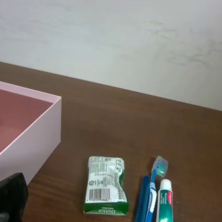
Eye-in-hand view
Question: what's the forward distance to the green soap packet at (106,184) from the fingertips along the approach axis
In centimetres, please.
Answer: 12.4cm

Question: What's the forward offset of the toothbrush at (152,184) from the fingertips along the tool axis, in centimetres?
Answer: 15.7cm

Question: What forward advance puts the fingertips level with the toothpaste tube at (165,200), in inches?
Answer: 4.9in

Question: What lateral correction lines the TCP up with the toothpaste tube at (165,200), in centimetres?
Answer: 5.6cm right

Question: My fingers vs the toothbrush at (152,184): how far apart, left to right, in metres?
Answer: 0.044m right

